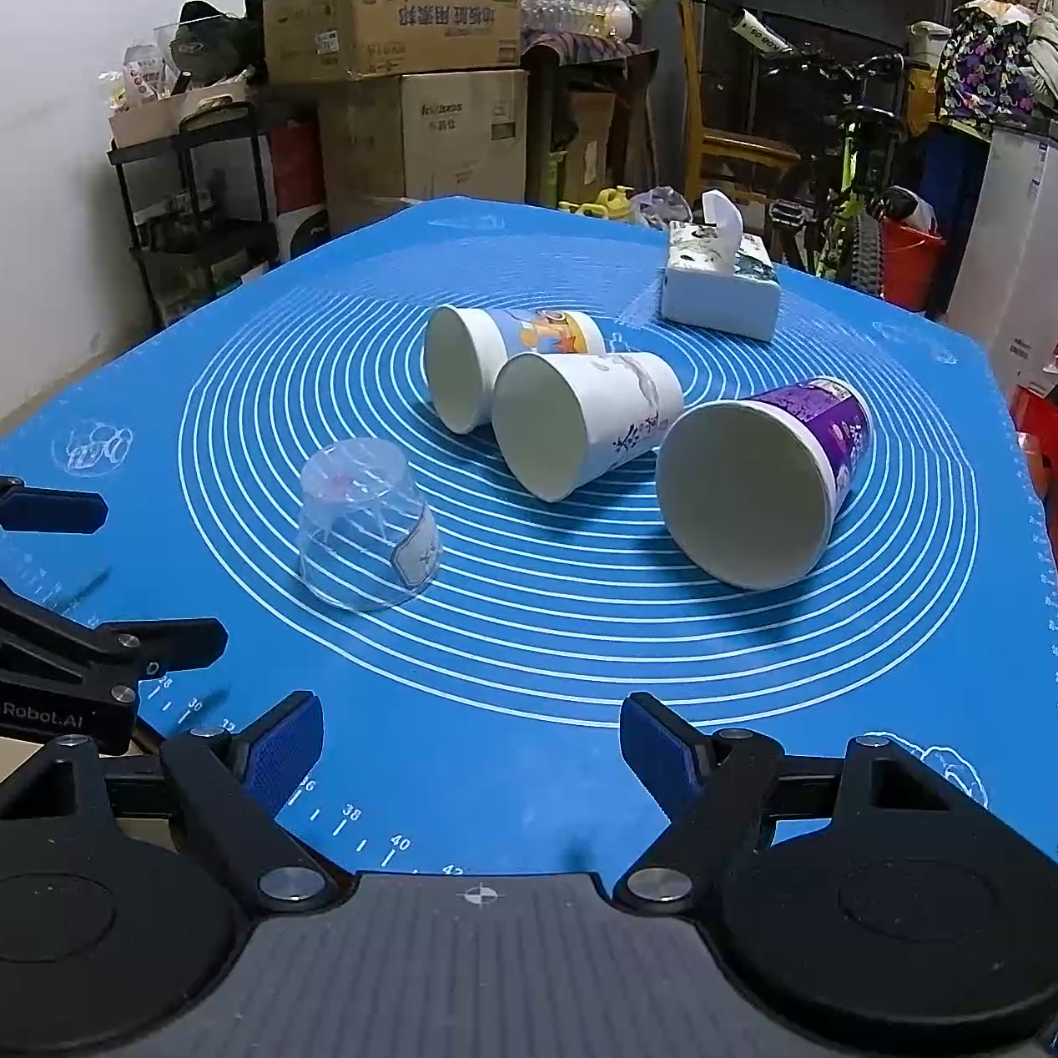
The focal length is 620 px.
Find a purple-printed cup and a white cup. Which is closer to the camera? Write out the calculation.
Purple-printed cup: at (753, 476), depth ~ 22.8 cm
White cup: at (567, 415), depth ~ 26.4 cm
Comparison: 22.8 < 26.4
Answer: purple-printed cup
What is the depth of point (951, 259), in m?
1.45
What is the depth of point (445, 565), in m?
0.28
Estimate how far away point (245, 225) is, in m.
1.15
